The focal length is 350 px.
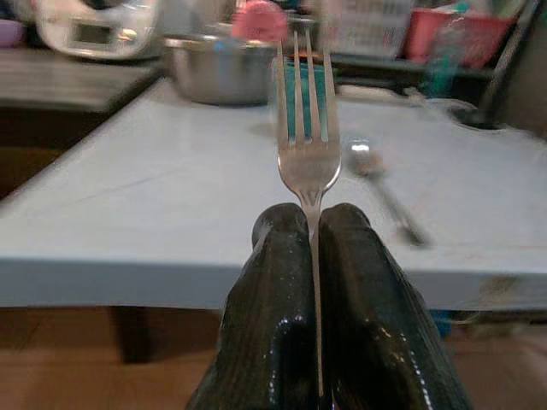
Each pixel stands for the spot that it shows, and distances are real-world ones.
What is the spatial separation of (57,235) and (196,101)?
0.442 metres

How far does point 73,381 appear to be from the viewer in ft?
2.896

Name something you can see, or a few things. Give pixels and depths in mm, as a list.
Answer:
- fork (308, 164): 121 mm

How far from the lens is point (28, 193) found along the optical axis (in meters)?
0.286

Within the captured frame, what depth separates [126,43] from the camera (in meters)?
0.879

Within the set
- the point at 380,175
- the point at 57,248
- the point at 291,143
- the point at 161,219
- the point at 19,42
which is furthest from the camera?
the point at 19,42

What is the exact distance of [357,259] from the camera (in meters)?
0.068

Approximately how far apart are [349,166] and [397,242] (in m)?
0.131

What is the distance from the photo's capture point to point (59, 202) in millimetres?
278

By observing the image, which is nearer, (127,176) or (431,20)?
(127,176)

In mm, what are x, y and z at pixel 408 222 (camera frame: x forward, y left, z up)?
(303, -119, -19)

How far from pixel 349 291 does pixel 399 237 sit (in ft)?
0.770

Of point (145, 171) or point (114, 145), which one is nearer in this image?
point (145, 171)

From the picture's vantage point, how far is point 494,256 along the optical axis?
0.271 meters

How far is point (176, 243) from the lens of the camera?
0.244 m

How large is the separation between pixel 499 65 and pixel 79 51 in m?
1.086

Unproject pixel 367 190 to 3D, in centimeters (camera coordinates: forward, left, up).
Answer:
(35.3, -9.6, 1.1)

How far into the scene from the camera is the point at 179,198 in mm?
301
